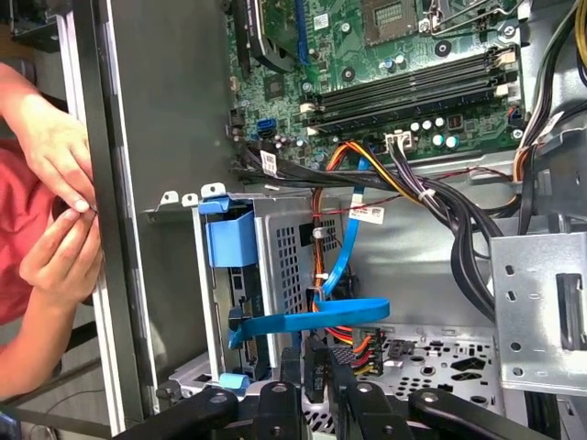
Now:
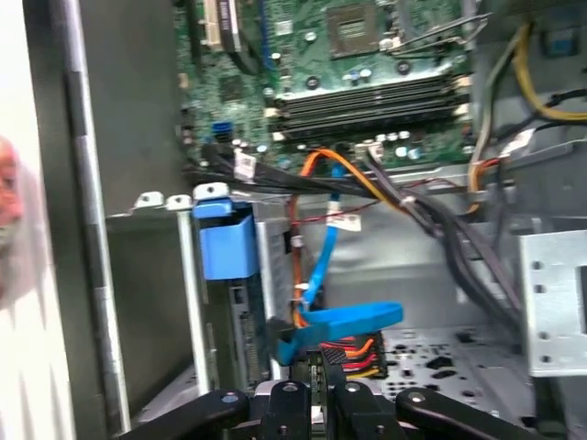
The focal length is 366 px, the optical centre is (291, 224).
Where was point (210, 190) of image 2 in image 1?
[212, 189]
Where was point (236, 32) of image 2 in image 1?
[260, 37]
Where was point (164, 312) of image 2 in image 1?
hidden
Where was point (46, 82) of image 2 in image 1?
[94, 105]
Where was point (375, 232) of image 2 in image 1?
[417, 223]
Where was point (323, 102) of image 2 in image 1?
[357, 93]
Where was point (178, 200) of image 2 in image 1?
[189, 198]
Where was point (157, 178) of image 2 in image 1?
[202, 175]
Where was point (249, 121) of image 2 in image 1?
[290, 116]
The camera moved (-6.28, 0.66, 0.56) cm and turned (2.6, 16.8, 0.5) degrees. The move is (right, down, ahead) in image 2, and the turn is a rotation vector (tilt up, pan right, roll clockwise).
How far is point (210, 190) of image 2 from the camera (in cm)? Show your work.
Match in image 1: (212, 189)
Lens distortion: small
With the camera's turn undone = (212, 189) rotated by (-2.6, -16.8, -0.5) degrees = (89, 204)
Parallax in x = 89 - 210 = -121 px
Pixels from centre = 89 - 291 = -202 px
Depth = (focal length · move right - pixels from centre · move ahead) / parallax = (366 · (-6.28) - (-202) · 0.56) / (-121) = (-2298.48 - (-113.12)) / (-121) = -2185.36 / (-121) = 18.1 cm
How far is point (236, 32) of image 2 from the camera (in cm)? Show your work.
Match in image 1: (260, 37)
Lens distortion: small
With the camera's turn undone = (260, 37) rotated by (-2.6, -16.8, -0.5) degrees = (146, 46)
Parallax in x = 146 - 236 = -90 px
Pixels from centre = 146 - 291 = -145 px
Depth = (focal length · move right - pixels from centre · move ahead) / parallax = (366 · (-6.28) - (-145) · 0.56) / (-90) = (-2298.48 - (-81.2)) / (-90) = -2217.28 / (-90) = 24.6 cm
